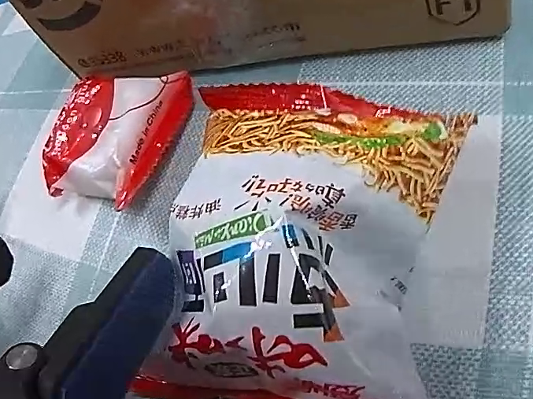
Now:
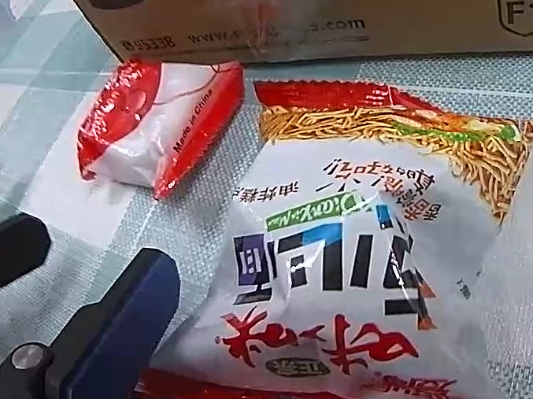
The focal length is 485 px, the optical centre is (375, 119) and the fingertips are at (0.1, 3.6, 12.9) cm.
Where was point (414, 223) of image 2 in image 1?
[332, 233]
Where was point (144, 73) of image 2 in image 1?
[99, 89]
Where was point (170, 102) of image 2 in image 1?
[124, 116]
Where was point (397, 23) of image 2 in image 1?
[329, 23]
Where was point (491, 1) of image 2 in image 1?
out of view
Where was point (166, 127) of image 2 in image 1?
[121, 140]
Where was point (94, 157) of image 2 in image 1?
[60, 174]
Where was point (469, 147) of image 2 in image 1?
[386, 153]
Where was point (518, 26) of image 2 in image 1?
[447, 16]
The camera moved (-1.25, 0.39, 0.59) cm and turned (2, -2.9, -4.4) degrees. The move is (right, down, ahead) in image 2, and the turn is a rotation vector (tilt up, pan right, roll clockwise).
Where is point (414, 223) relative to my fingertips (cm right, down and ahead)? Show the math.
Same point in image 1: (332, 233)
Lens distortion: small
Corrected for the turn = (332, 233) rotated by (-2, 2.9, 4.4) degrees = (347, 248)
Parallax in x = 347 - 414 = -67 px
Pixels from centre = 347 - 375 = -28 px
Depth = (focal length · move right - pixels from centre · move ahead) / parallax = (485 · (-1.25) - (-28) · 0.59) / (-67) = (-606.25 - (-16.52)) / (-67) = -589.73 / (-67) = 8.8 cm
Right of the camera = (x - centre x) · depth / focal length = (414 - 375) · 8.8 / 485 = 0.7 cm
Down from the camera = (y - centre y) · depth / focal length = (223 - 119) · 8.8 / 485 = 1.9 cm
Offset = (right, down, depth) - fingertips = (0.7, 1.9, 8.8) - (0.1, 3.6, 12.9) = (0.6, -1.7, -4.1) cm
Between the fingers? no
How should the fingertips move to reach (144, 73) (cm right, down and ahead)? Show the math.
Same point in image 1: (99, 89)
Lens distortion: too large to triangulate
Estimated depth ≈ 17.6 cm
Right of the camera ≈ -9.2 cm
Down from the camera ≈ -1.8 cm
Offset = (right, down, depth) - fingertips = (-9.2, -1.8, 17.6) - (0.1, 3.6, 12.9) = (-9.3, -5.4, 4.7) cm
Between the fingers? no
